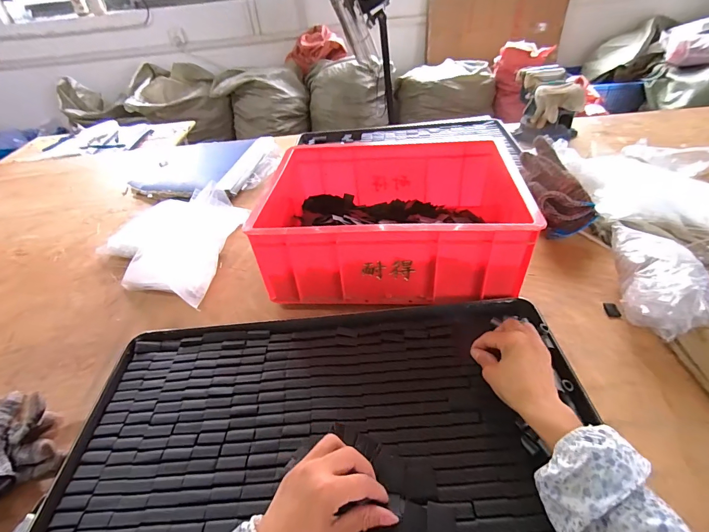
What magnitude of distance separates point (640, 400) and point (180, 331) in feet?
2.03

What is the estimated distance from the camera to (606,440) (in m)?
0.32

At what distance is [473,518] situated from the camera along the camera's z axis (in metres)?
0.35

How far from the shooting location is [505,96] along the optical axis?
7.334ft

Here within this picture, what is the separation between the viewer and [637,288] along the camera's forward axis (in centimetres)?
49.6

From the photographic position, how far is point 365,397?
454 mm

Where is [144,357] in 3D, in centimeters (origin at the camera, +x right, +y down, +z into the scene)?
(-30.0, 13.2, 52.6)

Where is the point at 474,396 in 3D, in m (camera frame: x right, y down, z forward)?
(0.142, 0.155, 0.436)

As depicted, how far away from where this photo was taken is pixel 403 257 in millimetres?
526

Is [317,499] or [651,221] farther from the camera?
[651,221]

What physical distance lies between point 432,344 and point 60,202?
1.02 m

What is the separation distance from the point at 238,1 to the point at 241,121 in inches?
27.92

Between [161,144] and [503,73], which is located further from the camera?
[503,73]

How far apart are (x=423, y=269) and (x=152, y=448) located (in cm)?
40.8

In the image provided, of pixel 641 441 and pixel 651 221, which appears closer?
pixel 641 441

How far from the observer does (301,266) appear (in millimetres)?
545

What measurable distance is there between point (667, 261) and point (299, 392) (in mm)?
518

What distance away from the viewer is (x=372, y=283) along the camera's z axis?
56.0 cm

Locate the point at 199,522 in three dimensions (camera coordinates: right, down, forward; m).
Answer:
(-0.154, 0.254, 0.364)

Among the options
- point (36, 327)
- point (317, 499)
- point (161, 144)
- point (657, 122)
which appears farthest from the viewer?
point (161, 144)

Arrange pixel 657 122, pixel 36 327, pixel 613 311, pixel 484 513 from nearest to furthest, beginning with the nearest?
pixel 484 513
pixel 613 311
pixel 36 327
pixel 657 122

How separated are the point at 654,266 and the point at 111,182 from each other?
1.18 meters

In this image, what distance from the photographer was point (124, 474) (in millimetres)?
409
